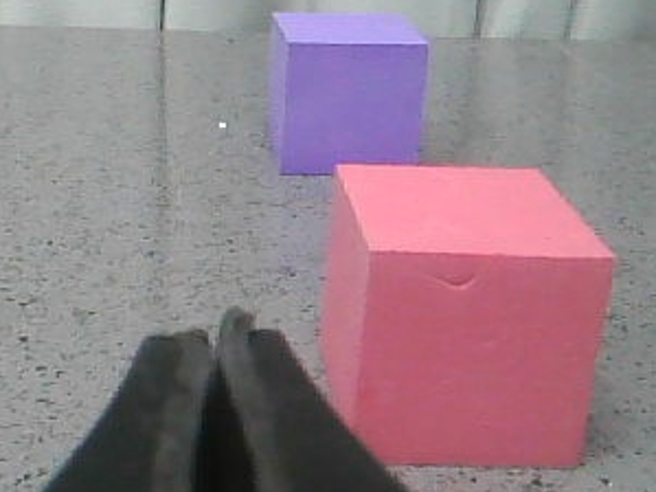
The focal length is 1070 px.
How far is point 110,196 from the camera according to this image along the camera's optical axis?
432mm

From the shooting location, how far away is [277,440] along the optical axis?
0.095 m

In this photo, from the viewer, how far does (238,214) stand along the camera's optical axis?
425mm

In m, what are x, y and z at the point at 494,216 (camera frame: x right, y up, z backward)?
(0.042, 0.008, -0.283)

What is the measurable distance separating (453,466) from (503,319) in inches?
1.71

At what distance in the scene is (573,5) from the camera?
750 mm

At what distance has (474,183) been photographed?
0.994 ft

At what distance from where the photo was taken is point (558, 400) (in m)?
0.281

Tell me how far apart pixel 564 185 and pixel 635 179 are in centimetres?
3.5

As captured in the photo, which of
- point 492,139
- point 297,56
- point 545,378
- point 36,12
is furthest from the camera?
point 36,12

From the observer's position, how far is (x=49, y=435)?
0.280 meters

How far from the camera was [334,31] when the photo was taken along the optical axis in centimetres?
46.4

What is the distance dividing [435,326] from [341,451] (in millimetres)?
177

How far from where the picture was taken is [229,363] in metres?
0.111

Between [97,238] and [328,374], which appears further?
[97,238]

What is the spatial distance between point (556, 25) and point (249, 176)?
1.199 ft

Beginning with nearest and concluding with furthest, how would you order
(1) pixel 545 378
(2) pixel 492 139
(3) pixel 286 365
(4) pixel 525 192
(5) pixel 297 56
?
1. (3) pixel 286 365
2. (1) pixel 545 378
3. (4) pixel 525 192
4. (5) pixel 297 56
5. (2) pixel 492 139

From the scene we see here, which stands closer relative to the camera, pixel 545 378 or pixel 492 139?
pixel 545 378

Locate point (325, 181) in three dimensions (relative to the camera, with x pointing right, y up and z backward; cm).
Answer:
(-0.1, 2.8, -46.5)

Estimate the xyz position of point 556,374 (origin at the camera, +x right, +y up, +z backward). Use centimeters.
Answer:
(5.6, -3.1, -27.8)

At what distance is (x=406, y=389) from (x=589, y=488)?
0.051 metres

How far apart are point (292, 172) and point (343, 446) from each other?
0.378 meters

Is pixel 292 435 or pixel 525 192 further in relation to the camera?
pixel 525 192
